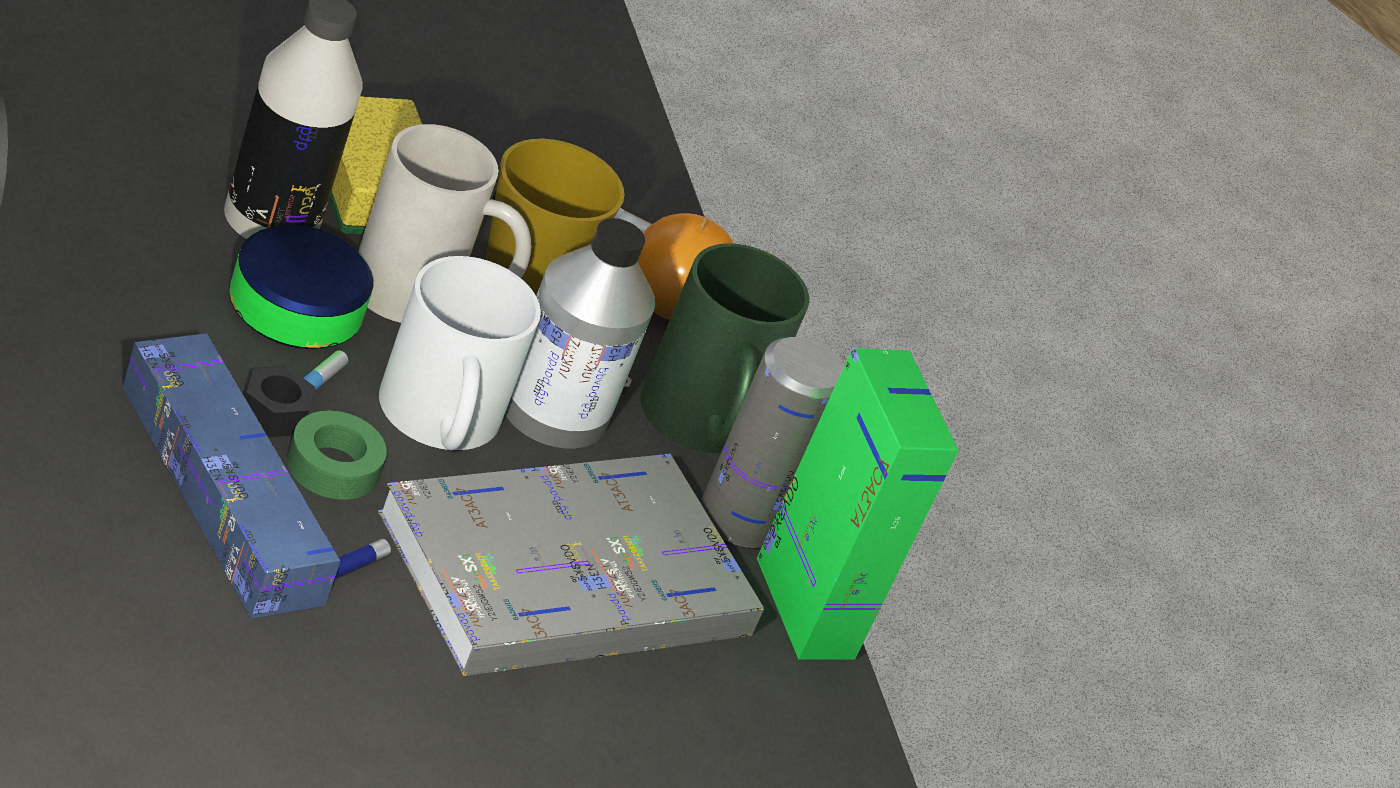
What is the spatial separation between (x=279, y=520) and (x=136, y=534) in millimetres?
83

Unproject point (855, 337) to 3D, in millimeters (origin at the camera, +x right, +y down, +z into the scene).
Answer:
(162, -59, 3268)

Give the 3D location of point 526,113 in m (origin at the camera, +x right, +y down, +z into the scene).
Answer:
(-0.121, -0.196, 2.188)

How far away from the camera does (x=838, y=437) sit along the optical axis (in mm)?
1818

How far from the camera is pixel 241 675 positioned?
1.708 meters

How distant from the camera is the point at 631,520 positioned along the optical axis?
1.867 meters

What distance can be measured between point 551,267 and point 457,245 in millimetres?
82

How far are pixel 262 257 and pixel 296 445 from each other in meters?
0.151

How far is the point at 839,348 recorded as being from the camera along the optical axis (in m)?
3.245

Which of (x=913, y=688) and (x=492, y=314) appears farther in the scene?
(x=913, y=688)

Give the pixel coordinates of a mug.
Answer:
(431,211)

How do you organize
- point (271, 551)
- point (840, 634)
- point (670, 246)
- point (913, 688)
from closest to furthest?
point (271, 551) < point (840, 634) < point (670, 246) < point (913, 688)

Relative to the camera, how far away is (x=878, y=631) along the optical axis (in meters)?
2.936

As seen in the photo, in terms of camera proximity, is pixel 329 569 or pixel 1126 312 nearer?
pixel 329 569

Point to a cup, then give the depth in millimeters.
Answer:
[552, 202], 2047 millimeters

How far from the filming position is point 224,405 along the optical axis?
1.809m

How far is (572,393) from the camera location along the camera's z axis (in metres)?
1.904

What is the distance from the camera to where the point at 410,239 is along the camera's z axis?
193.4 centimetres

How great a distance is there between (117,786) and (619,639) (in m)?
0.319
